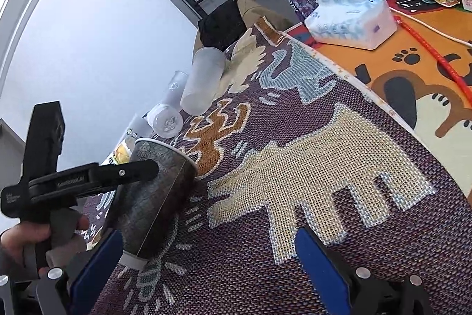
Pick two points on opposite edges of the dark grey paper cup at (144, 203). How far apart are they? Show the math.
True size ≈ 6.9 cm
Opposite edges: (116, 192), (174, 216)
Apparent size = sqrt((174 - 116)^2 + (216 - 192)^2) = 63 px
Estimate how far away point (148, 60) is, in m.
1.73
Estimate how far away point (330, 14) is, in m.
0.24
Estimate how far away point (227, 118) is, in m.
0.34
